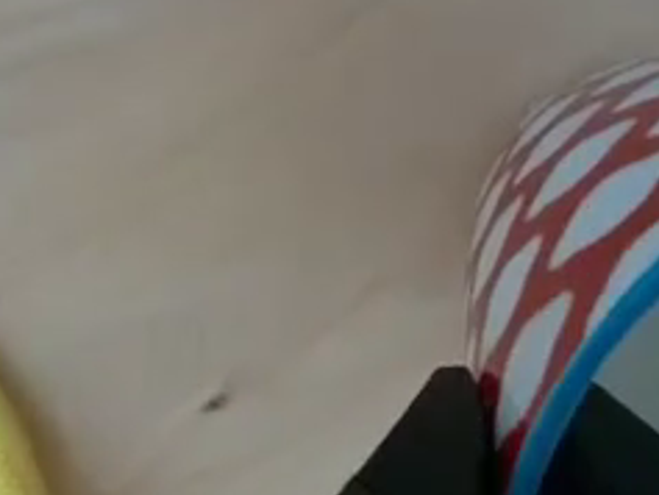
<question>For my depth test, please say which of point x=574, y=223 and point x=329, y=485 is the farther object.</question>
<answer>Point x=329, y=485, I'd say.</answer>
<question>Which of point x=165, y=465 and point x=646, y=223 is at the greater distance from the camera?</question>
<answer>Point x=165, y=465.</answer>
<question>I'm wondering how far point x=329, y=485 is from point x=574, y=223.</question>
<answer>5.0 inches</answer>
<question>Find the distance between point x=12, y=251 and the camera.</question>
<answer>Its depth is about 7.2 inches.</answer>
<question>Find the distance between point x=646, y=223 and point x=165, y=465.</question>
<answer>approx 5.7 inches</answer>
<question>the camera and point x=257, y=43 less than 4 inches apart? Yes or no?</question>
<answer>no</answer>
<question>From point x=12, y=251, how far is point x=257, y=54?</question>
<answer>Roughly 2.5 inches in a straight line.</answer>
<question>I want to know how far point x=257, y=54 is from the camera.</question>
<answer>6.9 inches or so.</answer>
